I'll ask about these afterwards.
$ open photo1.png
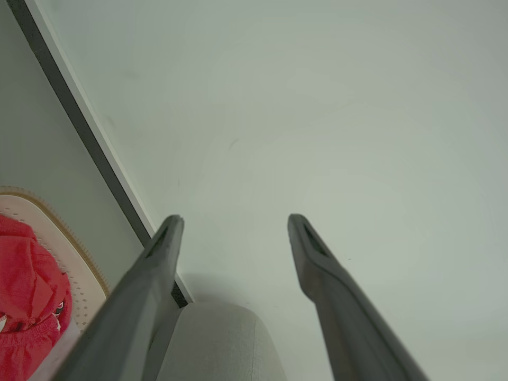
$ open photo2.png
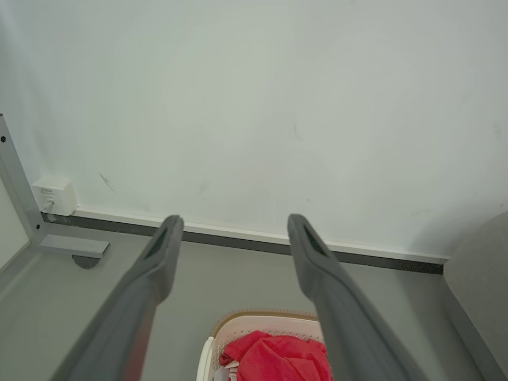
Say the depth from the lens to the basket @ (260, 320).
17.5 in

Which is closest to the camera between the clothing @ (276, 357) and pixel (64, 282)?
the clothing @ (276, 357)

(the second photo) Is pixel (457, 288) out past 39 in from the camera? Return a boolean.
false

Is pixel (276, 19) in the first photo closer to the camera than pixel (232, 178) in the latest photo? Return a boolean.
true

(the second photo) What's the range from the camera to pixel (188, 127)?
23.0 in

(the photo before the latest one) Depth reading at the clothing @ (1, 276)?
10.7 in

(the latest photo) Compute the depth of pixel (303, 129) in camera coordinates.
23.0 in

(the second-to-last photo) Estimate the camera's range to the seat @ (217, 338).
24.2 in

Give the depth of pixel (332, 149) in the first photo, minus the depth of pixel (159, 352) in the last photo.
4.3 in

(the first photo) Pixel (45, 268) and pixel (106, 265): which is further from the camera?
pixel (106, 265)

